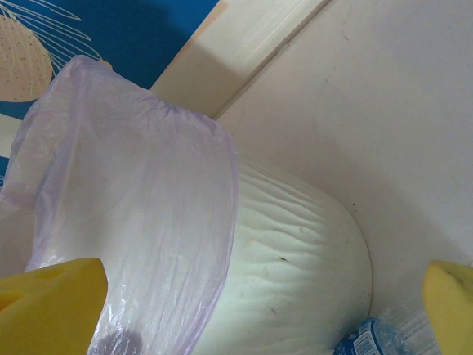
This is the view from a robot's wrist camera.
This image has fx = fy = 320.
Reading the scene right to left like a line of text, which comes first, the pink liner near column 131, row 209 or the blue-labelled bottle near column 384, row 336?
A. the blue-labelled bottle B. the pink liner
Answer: A
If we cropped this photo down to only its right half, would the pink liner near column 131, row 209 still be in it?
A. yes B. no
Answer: B
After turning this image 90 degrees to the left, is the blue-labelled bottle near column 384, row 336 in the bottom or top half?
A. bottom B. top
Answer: B
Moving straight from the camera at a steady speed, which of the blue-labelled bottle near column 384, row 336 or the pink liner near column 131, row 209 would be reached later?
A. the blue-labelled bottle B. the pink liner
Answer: A
